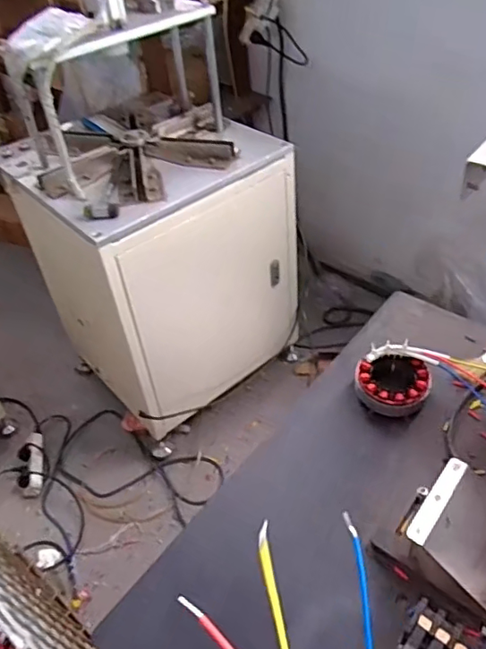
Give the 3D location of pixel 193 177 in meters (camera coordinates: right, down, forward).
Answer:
(-0.111, -0.331, 1.224)

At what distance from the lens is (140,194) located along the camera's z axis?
3.726 feet

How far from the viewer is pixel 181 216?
3.808 feet

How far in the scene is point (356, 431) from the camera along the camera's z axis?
25.75 inches

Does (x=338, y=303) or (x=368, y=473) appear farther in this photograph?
(x=338, y=303)

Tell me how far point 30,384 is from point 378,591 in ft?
4.95

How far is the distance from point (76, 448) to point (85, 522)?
10.35 inches

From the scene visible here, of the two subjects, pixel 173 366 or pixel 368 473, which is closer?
pixel 368 473

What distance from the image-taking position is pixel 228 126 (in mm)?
1385

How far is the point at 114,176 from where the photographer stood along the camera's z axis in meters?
1.22

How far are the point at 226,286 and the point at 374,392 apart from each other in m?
0.77

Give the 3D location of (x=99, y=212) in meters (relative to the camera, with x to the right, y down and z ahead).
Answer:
(-0.290, -0.227, 1.102)

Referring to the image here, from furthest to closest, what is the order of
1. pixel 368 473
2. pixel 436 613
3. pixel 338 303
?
pixel 338 303 > pixel 368 473 > pixel 436 613

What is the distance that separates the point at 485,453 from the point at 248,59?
154.1 centimetres

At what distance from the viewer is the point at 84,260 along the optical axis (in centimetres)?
123.8

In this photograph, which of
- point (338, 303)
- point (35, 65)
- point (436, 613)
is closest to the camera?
point (436, 613)

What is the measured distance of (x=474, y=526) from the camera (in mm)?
529

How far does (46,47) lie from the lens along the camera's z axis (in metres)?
0.97

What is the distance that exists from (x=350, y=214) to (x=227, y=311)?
30.35 inches

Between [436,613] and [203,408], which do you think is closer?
[436,613]

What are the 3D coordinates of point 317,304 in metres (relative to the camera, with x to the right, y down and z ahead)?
(0.270, -0.073, 2.003)

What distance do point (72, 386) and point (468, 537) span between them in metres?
1.50

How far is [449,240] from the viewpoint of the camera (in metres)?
1.39
